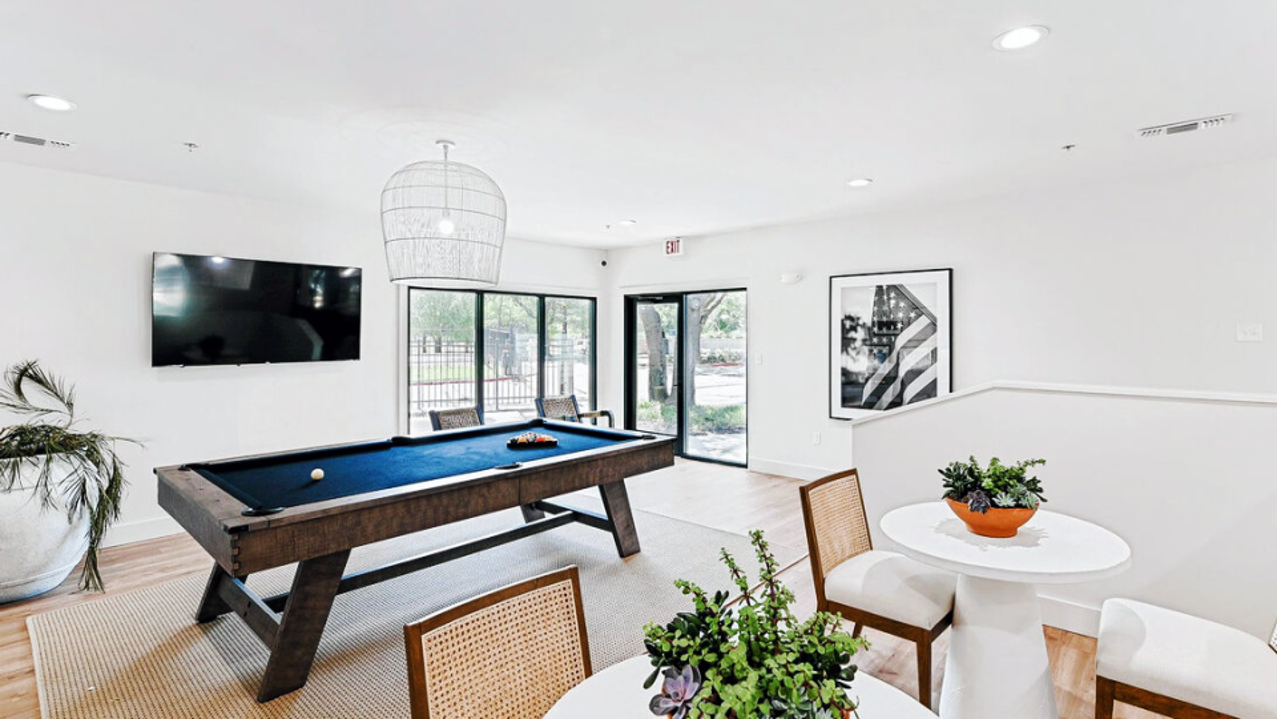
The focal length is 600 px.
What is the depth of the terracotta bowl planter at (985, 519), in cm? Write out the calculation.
Edge pixels: (944, 501), (1036, 511)
Real size ≈ 30.0 cm
Size in the image = √((1036 - 944)² + (511 - 501)²) = 93 px
Distance from the camera = focal length · real size / size in the image = 600 · 30.0 / 93 = 193.5 cm
